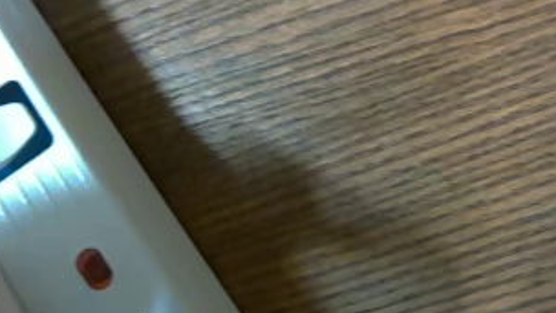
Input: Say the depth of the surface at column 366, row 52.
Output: Somewhere near 11.0 centimeters.
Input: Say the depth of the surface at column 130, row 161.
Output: Somewhere near 12.1 centimeters.
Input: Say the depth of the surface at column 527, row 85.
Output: Somewhere near 10.1 centimeters.
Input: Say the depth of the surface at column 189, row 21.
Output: Somewhere near 12.1 centimeters.
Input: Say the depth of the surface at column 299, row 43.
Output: Somewhere near 11.4 centimeters.
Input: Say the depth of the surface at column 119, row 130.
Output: Somewhere near 12.8 centimeters.
